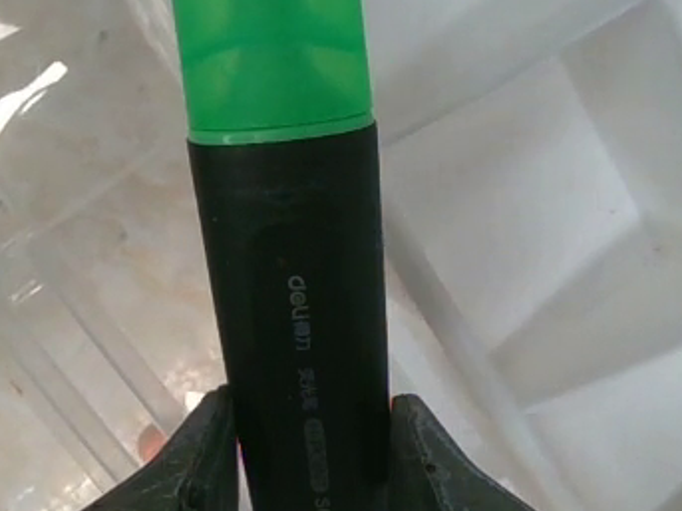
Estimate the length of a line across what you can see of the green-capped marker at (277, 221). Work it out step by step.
Physical span ≈ 2.6 cm
Edge pixels: (203, 230), (381, 210)
Span in pixels = √((381 - 203)² + (230 - 210)²) = 179 px
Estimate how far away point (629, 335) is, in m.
0.185
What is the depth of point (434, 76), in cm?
17.9
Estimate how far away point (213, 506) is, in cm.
9.3
